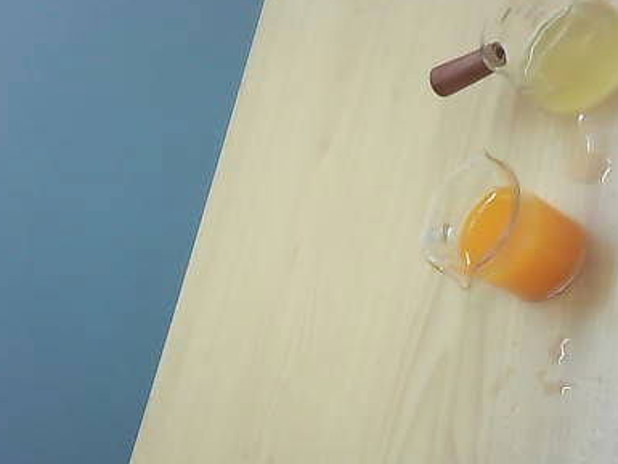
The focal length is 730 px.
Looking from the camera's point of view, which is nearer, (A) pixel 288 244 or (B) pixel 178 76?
(A) pixel 288 244

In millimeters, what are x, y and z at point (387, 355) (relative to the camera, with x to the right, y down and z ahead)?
(49, 77, 451)

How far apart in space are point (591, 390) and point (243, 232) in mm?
382

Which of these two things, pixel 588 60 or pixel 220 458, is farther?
pixel 220 458

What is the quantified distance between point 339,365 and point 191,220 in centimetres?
121.6

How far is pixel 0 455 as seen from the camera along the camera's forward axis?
4.489 ft

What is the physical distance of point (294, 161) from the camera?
0.633 metres

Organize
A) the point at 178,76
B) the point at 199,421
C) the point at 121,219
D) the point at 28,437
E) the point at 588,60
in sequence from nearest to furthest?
the point at 588,60 < the point at 199,421 < the point at 28,437 < the point at 121,219 < the point at 178,76

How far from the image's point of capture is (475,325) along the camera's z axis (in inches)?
15.94

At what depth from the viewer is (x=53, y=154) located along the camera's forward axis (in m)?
1.479

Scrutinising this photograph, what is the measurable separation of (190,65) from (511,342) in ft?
4.795

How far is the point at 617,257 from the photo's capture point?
352mm

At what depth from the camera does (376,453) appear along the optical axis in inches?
16.83

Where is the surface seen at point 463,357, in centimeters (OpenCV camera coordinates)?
(8.6, 7.0, 40.3)

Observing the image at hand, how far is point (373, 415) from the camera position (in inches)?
17.40

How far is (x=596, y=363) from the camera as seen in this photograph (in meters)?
0.339

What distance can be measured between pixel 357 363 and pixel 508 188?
16.8 cm

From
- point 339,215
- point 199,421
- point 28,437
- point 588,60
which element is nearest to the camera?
point 588,60

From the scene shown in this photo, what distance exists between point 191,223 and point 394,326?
49.13 inches

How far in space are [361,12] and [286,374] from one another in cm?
31.5

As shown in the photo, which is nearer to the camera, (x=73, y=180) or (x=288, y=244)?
(x=288, y=244)

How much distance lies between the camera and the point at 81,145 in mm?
1519

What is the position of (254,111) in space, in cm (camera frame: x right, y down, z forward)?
(-5.4, -11.9, 73.0)
